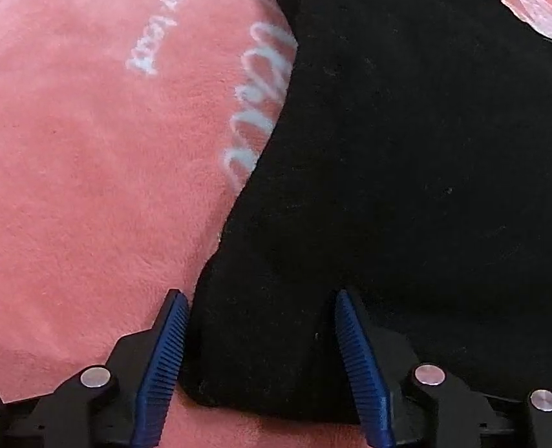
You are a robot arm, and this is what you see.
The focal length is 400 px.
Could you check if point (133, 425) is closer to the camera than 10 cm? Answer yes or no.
yes
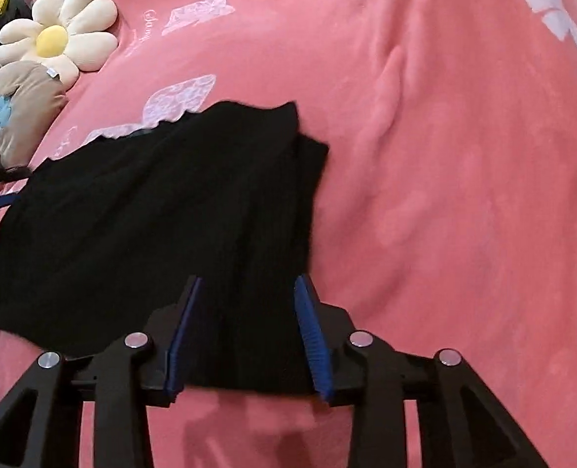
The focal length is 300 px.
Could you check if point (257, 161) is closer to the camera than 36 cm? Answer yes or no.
yes
